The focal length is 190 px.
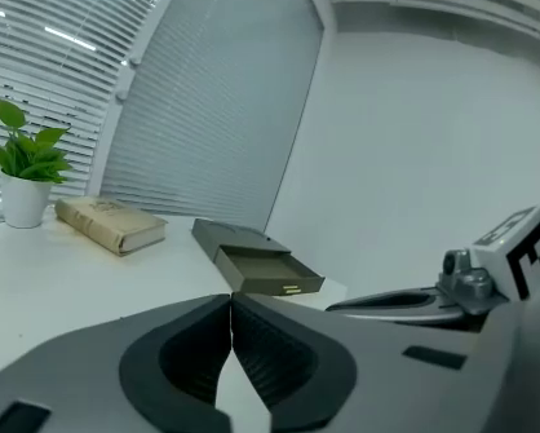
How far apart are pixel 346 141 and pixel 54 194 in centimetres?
152.7

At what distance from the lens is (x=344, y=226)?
130.4 centimetres

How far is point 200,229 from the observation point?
1.653ft

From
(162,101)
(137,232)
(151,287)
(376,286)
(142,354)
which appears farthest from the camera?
(376,286)

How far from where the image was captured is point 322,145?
4.313 ft

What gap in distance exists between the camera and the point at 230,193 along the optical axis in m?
0.919

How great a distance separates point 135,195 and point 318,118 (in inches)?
50.74

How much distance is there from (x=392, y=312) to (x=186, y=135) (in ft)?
2.283

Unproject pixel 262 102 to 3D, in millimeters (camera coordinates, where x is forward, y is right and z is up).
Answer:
(894, -20, 571)

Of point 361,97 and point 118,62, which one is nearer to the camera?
point 118,62

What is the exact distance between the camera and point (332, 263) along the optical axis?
1.320 metres

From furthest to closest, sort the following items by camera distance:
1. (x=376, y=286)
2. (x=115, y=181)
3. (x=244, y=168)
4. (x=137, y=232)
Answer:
(x=376, y=286), (x=244, y=168), (x=115, y=181), (x=137, y=232)

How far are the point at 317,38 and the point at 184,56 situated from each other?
127.3 centimetres

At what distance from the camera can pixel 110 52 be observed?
0.287 metres

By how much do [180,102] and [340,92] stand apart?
1264 mm

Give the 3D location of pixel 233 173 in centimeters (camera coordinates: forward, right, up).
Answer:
(88.6, -17.0, 20.1)

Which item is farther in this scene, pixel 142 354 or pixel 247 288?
pixel 247 288

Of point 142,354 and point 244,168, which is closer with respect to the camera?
point 142,354

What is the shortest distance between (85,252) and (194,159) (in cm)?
51.4

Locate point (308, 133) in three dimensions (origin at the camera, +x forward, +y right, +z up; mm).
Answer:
(1326, 283, 580)

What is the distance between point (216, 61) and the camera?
58.0 cm

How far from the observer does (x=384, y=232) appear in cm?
125.0

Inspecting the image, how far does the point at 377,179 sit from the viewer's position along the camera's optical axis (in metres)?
1.260
